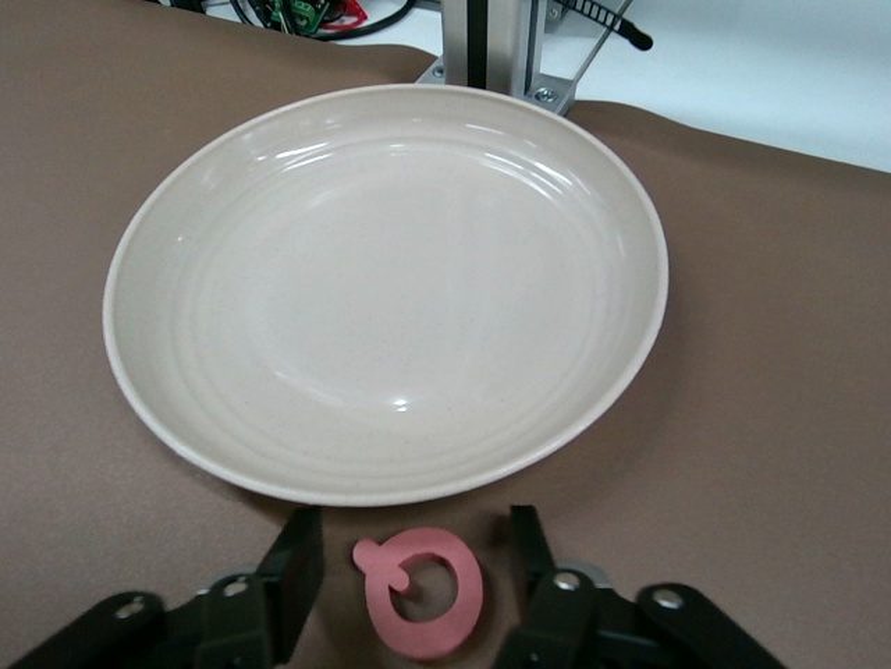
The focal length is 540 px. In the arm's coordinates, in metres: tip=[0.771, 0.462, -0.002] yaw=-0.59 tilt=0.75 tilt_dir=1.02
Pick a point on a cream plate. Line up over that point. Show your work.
Cream plate: pixel (391, 289)
Where the gripper would land: (413, 533)
Error right in the image ≈ -0.010 m
Error up in the image ≈ 0.093 m
Image right, in the arm's axes = (cos(yaw), sin(yaw)) = (cos(-0.59), sin(-0.59)) = (0.831, -0.556)
Image up, in the arm's axes = (-sin(yaw), cos(yaw)) = (0.556, 0.831)
Move = error right * image right + error up * image up = -0.010 * (0.831, -0.556) + 0.093 * (0.556, 0.831) = (0.043, 0.083) m
Goal = tip + move = (0.771, 0.462) + (0.043, 0.083) = (0.814, 0.545) m
Distance to move = sqrt(0.043^2 + 0.083^2) = 0.093 m
Already lined up (within 0.02 m)? 0.093 >= 0.02, so no
